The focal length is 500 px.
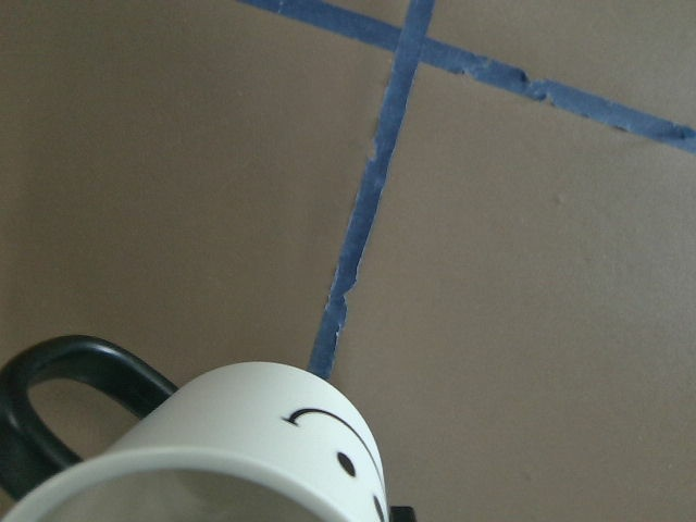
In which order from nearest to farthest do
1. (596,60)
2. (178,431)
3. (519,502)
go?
(178,431), (596,60), (519,502)

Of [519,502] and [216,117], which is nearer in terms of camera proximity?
[216,117]

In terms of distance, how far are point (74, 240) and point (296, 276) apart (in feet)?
0.279

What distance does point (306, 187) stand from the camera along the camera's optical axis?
201 mm

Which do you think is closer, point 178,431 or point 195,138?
point 178,431

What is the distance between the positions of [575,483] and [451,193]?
15.0 cm

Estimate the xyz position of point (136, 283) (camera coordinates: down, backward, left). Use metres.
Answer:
(0.008, -0.197, 0.082)

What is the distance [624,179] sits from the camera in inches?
8.61

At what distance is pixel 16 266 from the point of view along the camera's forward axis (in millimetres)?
190

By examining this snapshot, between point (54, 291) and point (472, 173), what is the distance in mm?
171

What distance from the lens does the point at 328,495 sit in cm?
9.6

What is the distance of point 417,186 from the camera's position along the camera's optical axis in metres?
0.207

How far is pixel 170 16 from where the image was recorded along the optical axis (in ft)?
0.607

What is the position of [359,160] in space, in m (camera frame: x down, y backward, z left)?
(-0.041, -0.202, -0.005)

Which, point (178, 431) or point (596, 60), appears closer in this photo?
point (178, 431)

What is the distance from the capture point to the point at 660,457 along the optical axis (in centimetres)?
24.1

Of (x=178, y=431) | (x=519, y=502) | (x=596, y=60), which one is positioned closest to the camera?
(x=178, y=431)

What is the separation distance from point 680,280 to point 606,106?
0.087 meters

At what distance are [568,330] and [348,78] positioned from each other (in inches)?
5.67

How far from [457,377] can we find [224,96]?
0.495ft

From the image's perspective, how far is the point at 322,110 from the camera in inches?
7.76

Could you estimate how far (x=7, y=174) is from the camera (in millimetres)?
185

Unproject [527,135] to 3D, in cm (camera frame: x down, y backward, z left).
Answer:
(-5.3, -21.0, -7.5)
